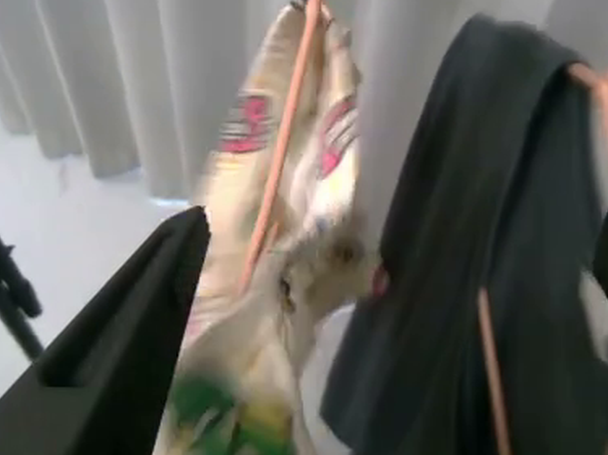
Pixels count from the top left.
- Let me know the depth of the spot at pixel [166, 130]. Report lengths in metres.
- 1.325 m
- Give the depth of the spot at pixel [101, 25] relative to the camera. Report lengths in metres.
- 1.215 m
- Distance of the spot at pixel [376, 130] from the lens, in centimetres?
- 96.5 cm
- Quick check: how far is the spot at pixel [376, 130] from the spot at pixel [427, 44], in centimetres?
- 19.9 cm
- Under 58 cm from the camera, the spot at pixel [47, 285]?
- no
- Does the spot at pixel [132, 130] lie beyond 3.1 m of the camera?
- no
